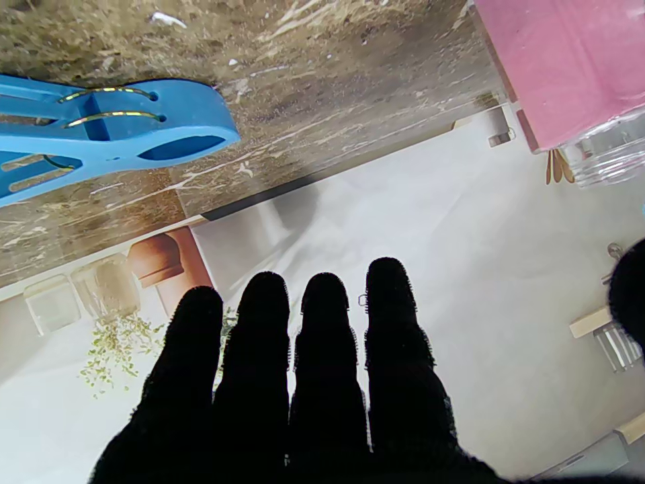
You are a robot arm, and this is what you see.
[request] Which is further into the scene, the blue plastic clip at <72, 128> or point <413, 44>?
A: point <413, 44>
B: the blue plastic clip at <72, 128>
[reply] A
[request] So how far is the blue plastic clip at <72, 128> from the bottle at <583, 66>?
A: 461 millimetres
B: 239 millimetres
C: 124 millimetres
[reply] B
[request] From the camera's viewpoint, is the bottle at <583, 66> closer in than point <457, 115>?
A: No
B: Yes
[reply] B
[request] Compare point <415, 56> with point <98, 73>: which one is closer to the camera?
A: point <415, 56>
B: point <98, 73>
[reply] B
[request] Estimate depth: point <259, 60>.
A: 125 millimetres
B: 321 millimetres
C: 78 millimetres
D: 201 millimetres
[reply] D
